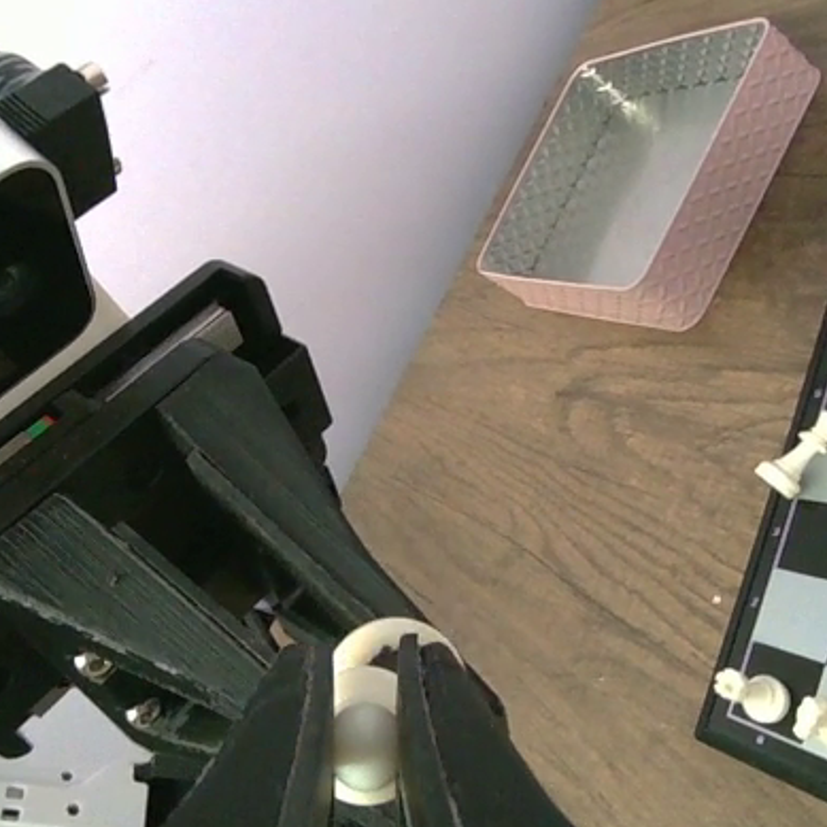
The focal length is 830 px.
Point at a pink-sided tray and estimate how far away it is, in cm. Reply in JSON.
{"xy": [660, 147], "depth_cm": 56.1}
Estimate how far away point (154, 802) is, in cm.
43.4
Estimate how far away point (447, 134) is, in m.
0.770
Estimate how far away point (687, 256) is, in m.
0.448
